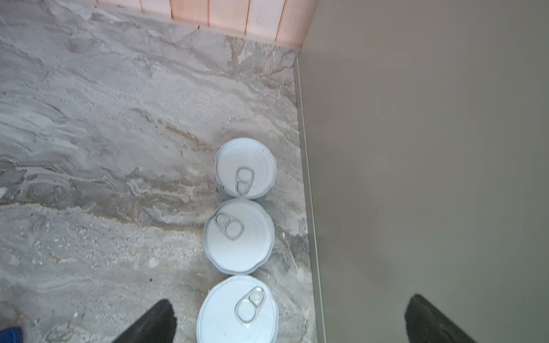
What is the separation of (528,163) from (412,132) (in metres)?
0.071

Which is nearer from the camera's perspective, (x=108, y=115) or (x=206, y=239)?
(x=206, y=239)

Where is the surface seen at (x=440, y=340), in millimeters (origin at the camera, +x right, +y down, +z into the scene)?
(51, 48, 68)

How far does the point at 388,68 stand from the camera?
194 millimetres

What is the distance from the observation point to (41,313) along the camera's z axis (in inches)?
9.56

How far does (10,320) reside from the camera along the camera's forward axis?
0.236m

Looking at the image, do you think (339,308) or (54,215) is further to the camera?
(54,215)

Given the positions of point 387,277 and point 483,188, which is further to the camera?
point 387,277

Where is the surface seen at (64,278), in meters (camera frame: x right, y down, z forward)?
(-0.216, 0.103, 0.258)

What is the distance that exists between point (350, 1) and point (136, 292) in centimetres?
38.3

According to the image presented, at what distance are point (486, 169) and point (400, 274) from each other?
9.0 centimetres

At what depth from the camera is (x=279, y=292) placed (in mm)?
296

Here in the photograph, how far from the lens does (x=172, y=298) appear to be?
27.0 cm

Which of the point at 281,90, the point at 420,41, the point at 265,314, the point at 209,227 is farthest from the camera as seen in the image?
the point at 281,90

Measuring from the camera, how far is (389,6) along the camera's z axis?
0.198 meters

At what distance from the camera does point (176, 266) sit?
0.931ft

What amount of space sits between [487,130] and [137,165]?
0.353 metres

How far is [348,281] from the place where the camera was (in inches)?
9.11

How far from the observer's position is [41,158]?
11.81 inches

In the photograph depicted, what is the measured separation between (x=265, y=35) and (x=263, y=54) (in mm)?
74

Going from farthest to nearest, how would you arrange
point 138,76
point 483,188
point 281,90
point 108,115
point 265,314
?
1. point 281,90
2. point 138,76
3. point 108,115
4. point 265,314
5. point 483,188

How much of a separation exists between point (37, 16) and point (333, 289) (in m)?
0.548

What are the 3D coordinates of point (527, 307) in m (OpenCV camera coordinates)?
(0.108, 0.054, 0.093)
